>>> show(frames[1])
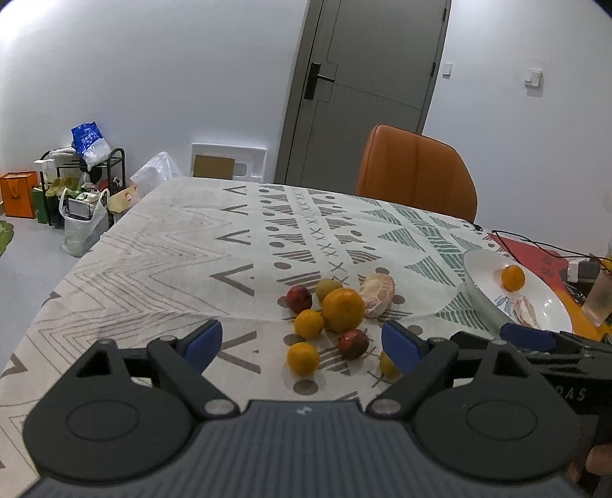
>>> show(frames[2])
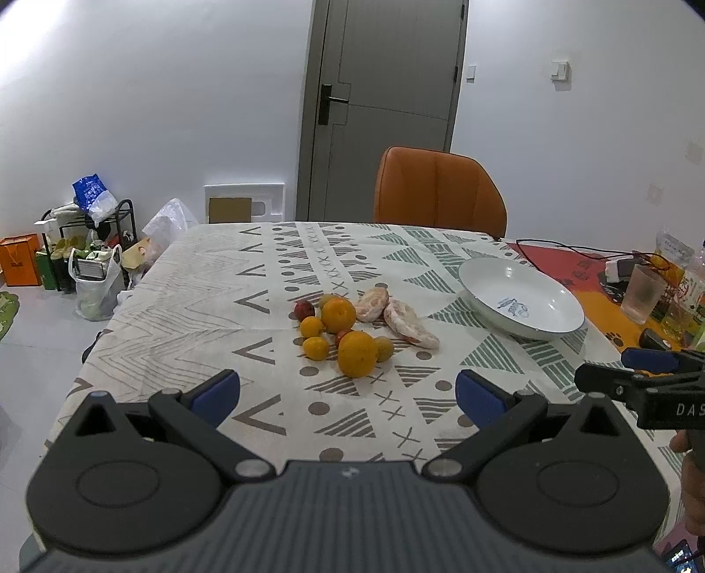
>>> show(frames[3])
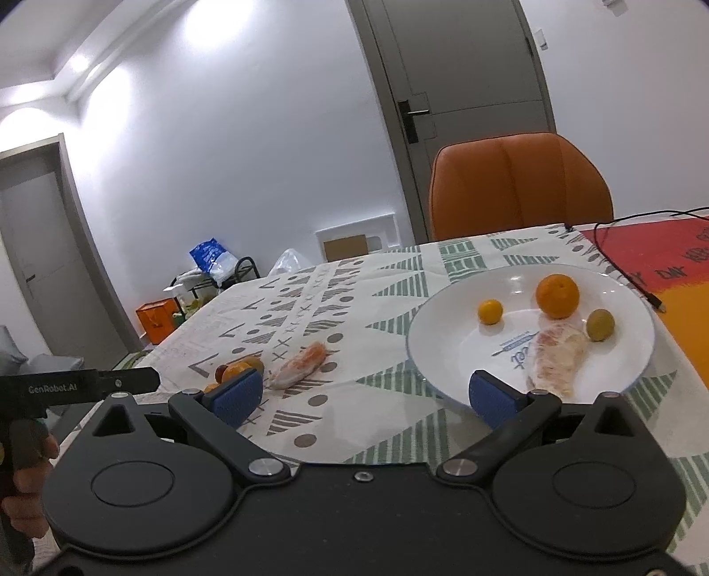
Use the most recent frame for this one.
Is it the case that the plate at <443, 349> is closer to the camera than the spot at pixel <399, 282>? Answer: yes
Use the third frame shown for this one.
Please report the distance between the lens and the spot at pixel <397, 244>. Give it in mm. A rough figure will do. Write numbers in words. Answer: one thousand seven hundred eighty-two millimetres
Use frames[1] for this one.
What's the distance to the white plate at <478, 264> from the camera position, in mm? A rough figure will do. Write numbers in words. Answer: three hundred sixty-eight millimetres
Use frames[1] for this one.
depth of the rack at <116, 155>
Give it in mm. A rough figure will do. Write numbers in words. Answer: one thousand four hundred twenty-three millimetres
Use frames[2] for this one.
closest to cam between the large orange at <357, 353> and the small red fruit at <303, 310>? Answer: the large orange
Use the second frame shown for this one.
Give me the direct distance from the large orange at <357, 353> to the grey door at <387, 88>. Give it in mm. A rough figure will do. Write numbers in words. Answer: one thousand seven hundred forty-five millimetres
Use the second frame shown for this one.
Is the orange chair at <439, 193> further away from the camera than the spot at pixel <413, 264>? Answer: yes
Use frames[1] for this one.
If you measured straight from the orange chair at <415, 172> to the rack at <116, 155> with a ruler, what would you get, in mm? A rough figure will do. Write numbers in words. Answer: one thousand six hundred seventy-nine millimetres
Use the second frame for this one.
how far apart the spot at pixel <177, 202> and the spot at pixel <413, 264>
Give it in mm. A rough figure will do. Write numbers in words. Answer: one thousand four hundred seventy-two millimetres
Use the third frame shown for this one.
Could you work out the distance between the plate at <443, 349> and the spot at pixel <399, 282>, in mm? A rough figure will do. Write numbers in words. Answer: one hundred eighty-six millimetres
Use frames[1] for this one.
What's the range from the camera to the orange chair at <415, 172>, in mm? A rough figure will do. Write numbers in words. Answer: eight hundred thirty-seven millimetres
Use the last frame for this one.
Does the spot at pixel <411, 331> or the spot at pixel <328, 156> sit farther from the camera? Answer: the spot at pixel <328, 156>
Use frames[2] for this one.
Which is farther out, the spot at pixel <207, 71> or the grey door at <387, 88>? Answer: the grey door at <387, 88>
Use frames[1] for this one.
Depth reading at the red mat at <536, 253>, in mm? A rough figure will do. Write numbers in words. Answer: five hundred ninety-one millimetres
